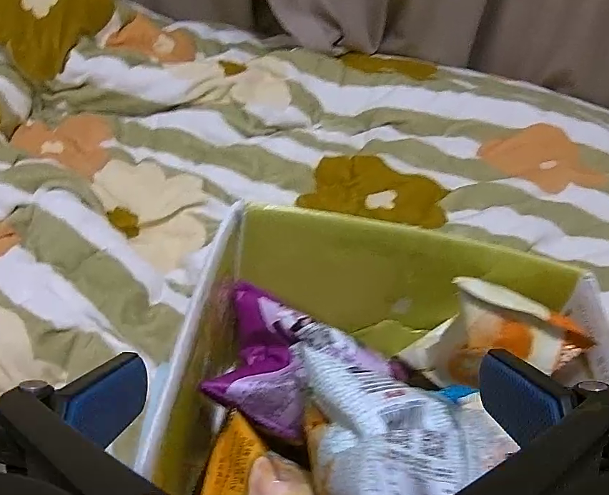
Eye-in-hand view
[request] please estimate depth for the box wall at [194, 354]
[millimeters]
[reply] roughly 249 millimeters
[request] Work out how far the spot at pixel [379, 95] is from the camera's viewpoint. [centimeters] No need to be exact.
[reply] roughly 104 centimeters
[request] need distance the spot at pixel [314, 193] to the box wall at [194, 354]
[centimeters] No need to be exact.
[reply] roughly 61 centimeters
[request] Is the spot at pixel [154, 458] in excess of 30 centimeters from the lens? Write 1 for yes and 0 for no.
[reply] 0
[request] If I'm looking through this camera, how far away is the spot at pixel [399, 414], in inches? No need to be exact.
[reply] roughly 9 inches
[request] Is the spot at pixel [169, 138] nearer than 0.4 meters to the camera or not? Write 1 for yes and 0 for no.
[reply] 0
